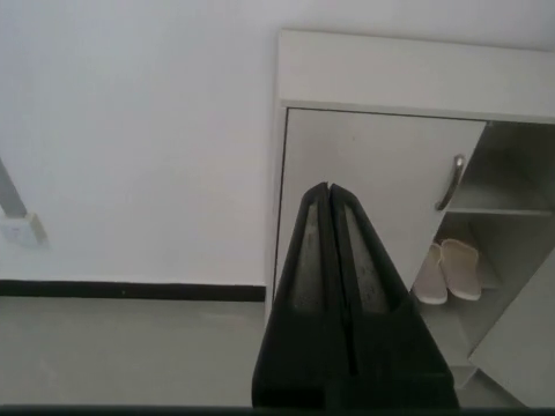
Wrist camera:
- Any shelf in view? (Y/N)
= Y
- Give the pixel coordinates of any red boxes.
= not in the image
